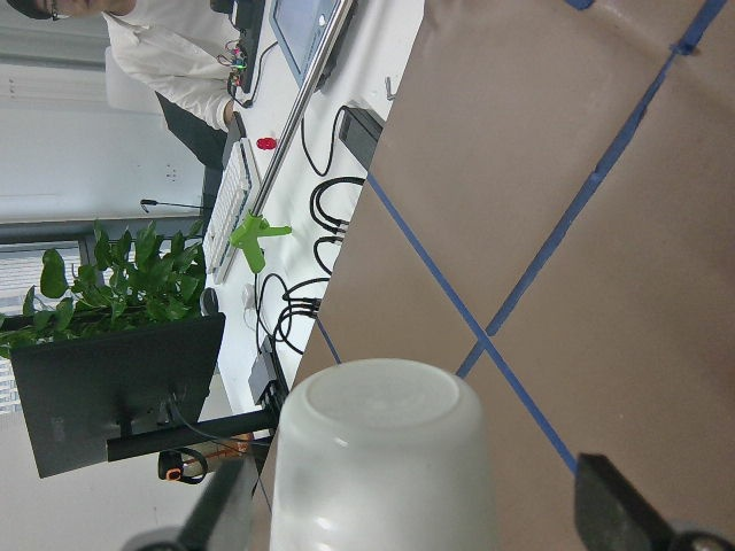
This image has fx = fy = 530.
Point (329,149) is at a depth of 0.82 m.
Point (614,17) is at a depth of 0.33 m.
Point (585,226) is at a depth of 0.36 m.
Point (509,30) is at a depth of 0.40 m.
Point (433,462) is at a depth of 0.13 m.
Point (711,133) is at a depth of 0.29 m.
